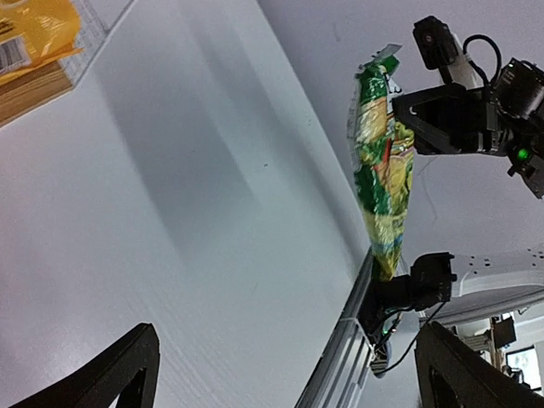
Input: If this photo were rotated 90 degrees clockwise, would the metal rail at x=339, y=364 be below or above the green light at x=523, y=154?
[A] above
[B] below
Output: A
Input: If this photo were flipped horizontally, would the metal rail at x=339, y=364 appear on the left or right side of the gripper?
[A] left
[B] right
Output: A
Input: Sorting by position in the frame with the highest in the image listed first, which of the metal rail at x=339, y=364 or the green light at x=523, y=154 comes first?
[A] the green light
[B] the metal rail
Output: A
